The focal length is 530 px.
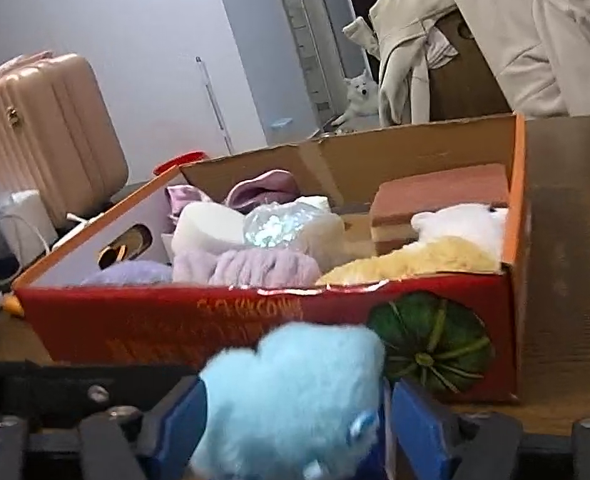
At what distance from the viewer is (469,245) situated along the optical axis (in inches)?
9.40

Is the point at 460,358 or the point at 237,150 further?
the point at 237,150

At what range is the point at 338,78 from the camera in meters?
4.103

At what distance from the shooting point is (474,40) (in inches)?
40.21

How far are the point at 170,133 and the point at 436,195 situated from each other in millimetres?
3007

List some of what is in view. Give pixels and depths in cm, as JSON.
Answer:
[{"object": "box", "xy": [128, 327], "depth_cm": 28.9}, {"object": "pink suitcase", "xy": [36, 133], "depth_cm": 62.5}, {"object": "plush toy", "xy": [292, 413], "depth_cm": 17.0}]

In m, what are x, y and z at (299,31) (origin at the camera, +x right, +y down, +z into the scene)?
(0.033, -1.525, 3.686)

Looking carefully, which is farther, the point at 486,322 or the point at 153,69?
the point at 153,69

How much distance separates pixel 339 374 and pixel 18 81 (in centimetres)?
61.7

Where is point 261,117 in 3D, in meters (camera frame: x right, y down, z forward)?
(-0.191, -0.697, 2.971)

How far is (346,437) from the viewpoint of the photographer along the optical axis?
16.3 centimetres

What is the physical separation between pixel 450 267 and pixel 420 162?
209 millimetres

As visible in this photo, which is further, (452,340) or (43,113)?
(43,113)

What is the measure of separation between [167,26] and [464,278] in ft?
9.875

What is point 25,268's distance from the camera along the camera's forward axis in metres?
0.624

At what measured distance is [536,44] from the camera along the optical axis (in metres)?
0.940

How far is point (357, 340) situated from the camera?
204 millimetres

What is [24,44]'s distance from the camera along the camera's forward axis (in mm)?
3210
